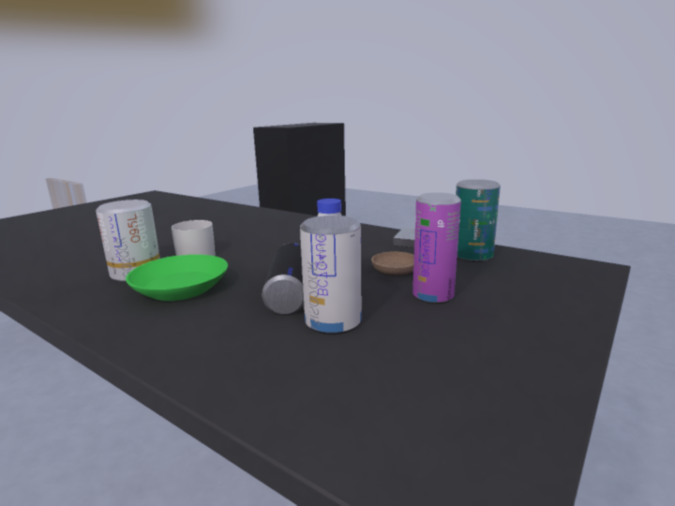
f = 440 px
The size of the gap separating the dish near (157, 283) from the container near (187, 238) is 36 mm.
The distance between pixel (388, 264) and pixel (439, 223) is 182 mm.
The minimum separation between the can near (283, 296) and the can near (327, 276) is 5 mm.
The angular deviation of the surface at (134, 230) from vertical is 0 deg.
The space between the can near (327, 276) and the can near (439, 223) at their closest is 87 mm.
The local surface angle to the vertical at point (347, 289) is 0 deg.
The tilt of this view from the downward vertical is 71 deg.
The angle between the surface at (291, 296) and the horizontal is 90 deg.
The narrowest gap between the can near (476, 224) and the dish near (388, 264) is 76 mm.
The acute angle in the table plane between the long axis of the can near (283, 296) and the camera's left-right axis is 89 deg.
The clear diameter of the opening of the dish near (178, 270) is 129 mm.
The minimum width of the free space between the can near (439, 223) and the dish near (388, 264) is 43 mm.
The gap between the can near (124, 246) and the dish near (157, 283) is 5 mm.
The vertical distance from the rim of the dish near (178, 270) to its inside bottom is 21 mm.
